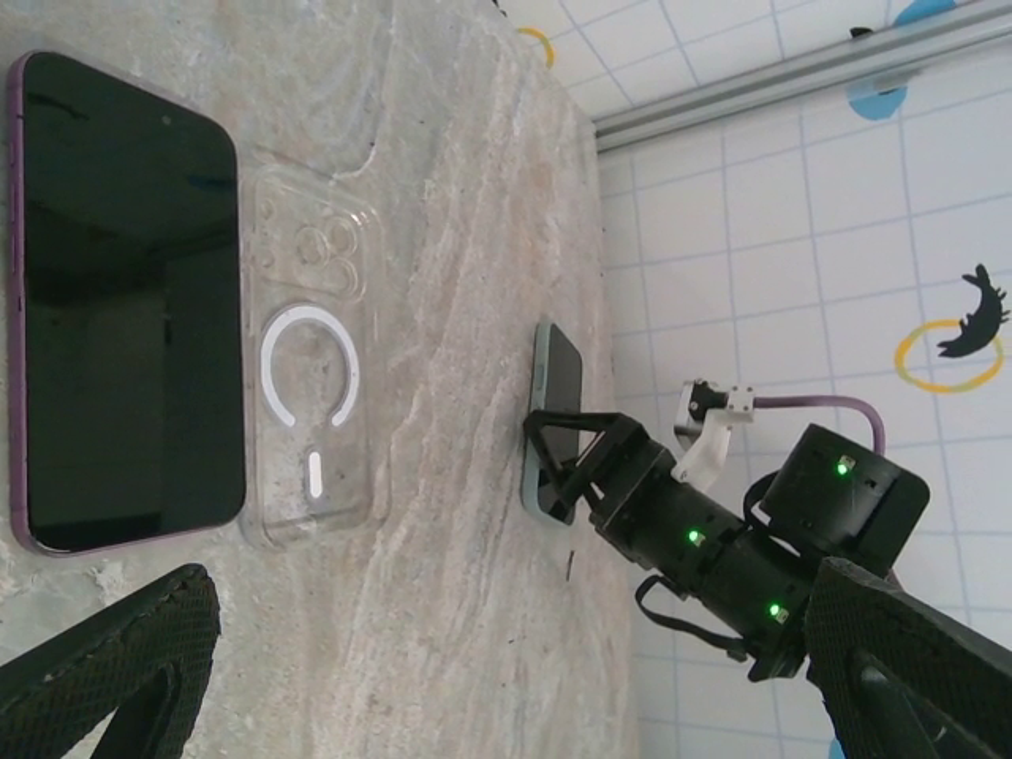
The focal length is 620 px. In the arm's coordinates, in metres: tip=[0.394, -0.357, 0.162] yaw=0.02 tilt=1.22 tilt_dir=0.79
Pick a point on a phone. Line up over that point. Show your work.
Phone: at (128, 430)
Where the gripper would land: (4, 570)
Error right in the image ~ 0.023 m
Error up in the image ~ 0.041 m
Image right, in the arm's axes = (cos(yaw), sin(yaw)) = (cos(0.02), sin(0.02)) = (1.000, 0.020)
Image up, in the arm's axes = (-sin(yaw), cos(yaw)) = (-0.020, 1.000)
Move = error right * image right + error up * image up = 0.023 * (1.000, 0.020) + 0.041 * (-0.020, 1.000) = (0.022, 0.041) m
Goal = tip + move = (0.394, -0.357) + (0.022, 0.041) = (0.416, -0.316) m
Distance to move = sqrt(0.022**2 + 0.041**2) = 0.047 m
Already lined up (within 0.02 m)? 0.047 >= 0.02, so no
